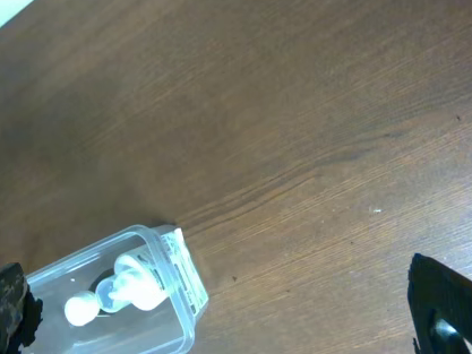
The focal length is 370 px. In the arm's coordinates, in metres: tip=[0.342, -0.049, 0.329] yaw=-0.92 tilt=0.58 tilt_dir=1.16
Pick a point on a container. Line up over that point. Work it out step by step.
Container: at (131, 330)
Going straight down, the gripper lands at: (294, 199)
Offset right in the image ≈ -0.207 m
Offset up in the image ≈ -0.176 m
Image right, in the arm's axes = (cos(yaw), sin(yaw)) = (cos(-0.92), sin(-0.92)) = (0.606, -0.796)
Image up, in the arm's axes = (-sin(yaw), cos(yaw)) = (0.796, 0.606)
Move = offset right * image right + offset up * image up = -0.207 * (0.606, -0.796) + (-0.176) * (0.796, 0.606) = (-0.266, 0.058) m
New position = tip + move = (0.342, -0.049) + (-0.266, 0.058) = (0.076, 0.009) m
Distance to move = sqrt((-0.266)^2 + 0.058^2) = 0.272 m
Lined up already (within 0.02 m)? 0.272 >= 0.02, so no
